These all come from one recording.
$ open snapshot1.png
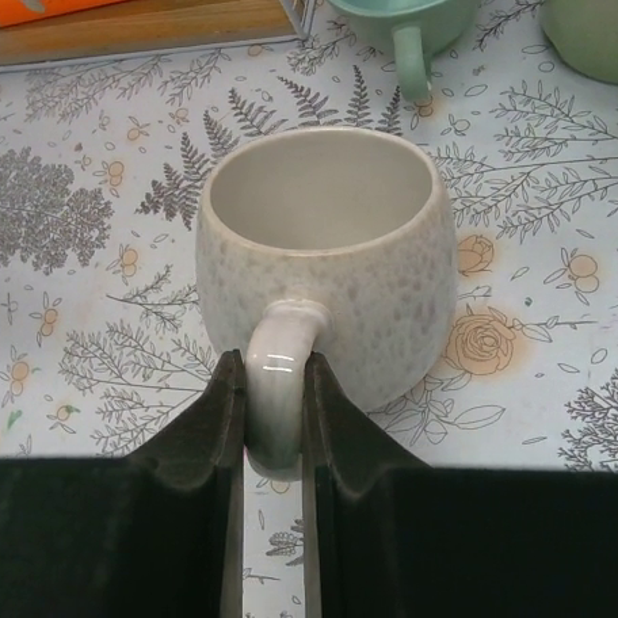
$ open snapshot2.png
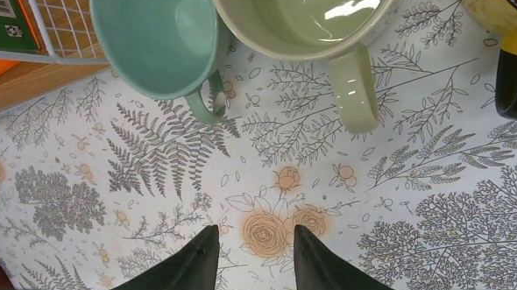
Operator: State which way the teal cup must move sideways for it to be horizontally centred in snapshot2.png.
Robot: right
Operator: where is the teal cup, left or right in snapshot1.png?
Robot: right
